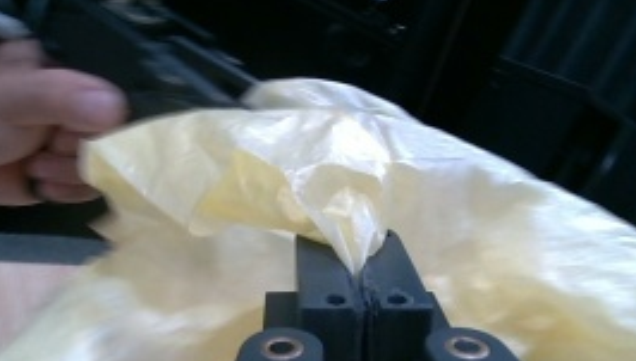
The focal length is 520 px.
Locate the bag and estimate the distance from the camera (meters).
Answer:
(355, 216), 0.107 meters

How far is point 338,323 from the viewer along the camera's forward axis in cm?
7.7

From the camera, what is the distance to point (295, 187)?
4.32 inches

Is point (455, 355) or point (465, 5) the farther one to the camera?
point (465, 5)

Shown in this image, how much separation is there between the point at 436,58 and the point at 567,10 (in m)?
1.018

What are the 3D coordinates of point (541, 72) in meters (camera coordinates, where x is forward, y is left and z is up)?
(1.546, -0.641, 0.306)

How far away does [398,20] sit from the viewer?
61.46 inches

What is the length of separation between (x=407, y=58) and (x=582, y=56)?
101.0cm

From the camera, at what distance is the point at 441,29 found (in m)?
1.524

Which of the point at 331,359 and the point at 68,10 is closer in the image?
the point at 331,359

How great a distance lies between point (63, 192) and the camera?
0.845 ft

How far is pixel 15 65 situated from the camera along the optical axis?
224 millimetres

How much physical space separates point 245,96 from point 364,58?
1.388 m

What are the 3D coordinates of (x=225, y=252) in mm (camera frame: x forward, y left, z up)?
(126, 23, -18)

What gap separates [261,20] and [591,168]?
104.6 centimetres

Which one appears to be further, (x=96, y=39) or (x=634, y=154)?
(x=634, y=154)

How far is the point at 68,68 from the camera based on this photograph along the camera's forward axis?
213 mm

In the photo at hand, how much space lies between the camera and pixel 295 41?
5.046ft
